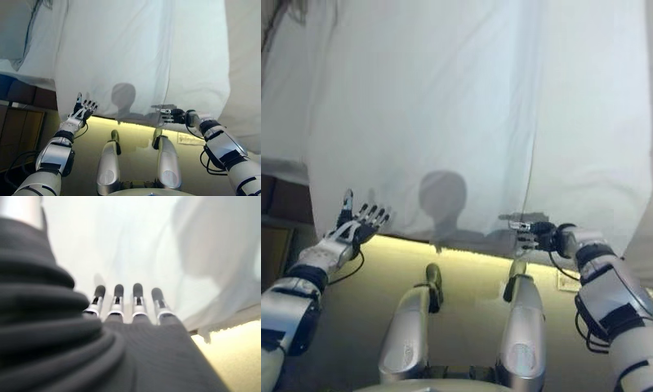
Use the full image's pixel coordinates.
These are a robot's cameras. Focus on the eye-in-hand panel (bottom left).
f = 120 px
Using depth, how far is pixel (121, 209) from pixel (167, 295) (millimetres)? around 232 millimetres
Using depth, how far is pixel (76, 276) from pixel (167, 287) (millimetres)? around 249 millimetres
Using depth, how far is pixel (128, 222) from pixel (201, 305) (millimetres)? around 247 millimetres
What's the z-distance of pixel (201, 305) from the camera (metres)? around 0.255 metres
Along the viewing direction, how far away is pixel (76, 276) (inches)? around 13.9 inches
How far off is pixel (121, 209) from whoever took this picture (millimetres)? around 292 millimetres
